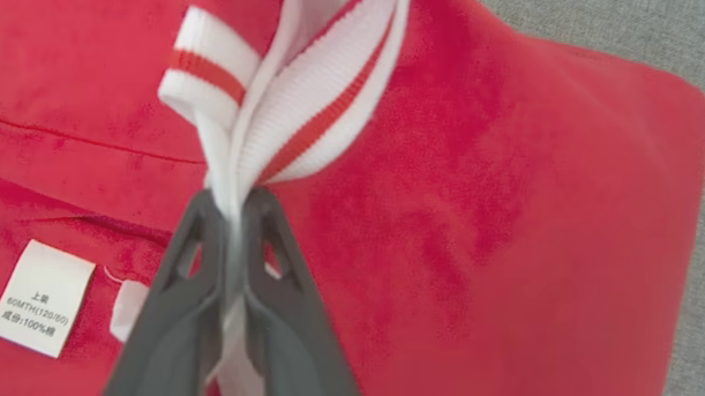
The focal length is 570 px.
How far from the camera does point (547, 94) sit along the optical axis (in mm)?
174

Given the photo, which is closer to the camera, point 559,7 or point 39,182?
point 39,182

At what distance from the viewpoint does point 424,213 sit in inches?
6.91

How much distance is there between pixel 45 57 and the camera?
0.557ft

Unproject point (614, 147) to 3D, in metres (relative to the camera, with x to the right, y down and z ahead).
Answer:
(0.074, -0.015, 0.177)

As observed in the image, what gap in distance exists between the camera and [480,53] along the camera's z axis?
0.171m

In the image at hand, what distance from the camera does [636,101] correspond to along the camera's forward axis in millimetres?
182

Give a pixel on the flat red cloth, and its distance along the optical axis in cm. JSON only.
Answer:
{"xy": [529, 217], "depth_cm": 17.6}

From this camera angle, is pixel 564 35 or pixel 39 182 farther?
pixel 564 35

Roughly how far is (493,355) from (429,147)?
0.063 meters

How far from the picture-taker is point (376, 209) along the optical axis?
6.90 inches

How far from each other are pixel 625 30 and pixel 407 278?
0.338 ft

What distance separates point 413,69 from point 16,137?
0.415 feet

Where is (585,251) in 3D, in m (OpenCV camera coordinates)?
(0.066, 0.015, 0.177)

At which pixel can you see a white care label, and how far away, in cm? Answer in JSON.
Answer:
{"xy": [39, 299], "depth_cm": 17.0}

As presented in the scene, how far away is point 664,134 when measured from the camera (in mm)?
183

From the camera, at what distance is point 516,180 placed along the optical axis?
175 millimetres
